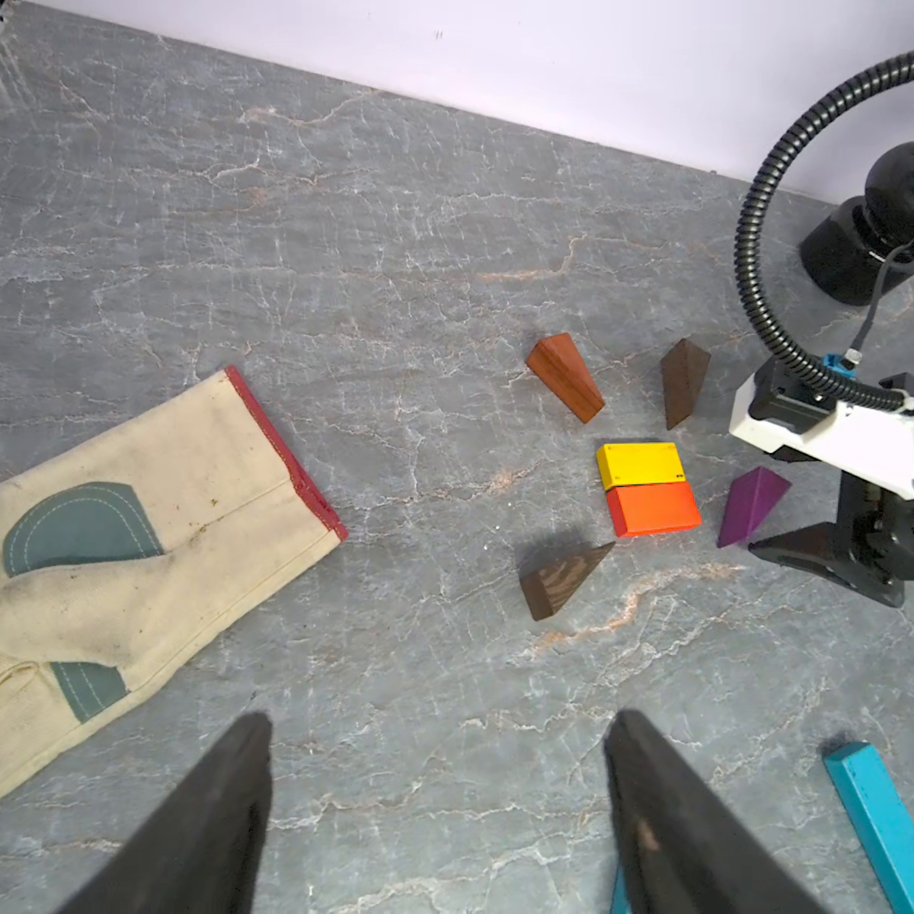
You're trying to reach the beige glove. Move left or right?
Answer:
left
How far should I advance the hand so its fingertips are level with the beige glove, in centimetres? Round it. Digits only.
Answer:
13
